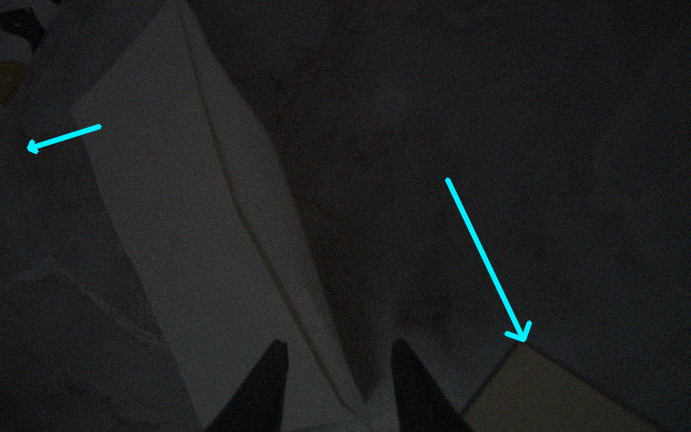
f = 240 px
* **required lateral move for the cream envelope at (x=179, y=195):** left
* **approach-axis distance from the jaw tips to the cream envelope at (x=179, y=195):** 6.5 centimetres
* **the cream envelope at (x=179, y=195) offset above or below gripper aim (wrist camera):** 3.5 centimetres up
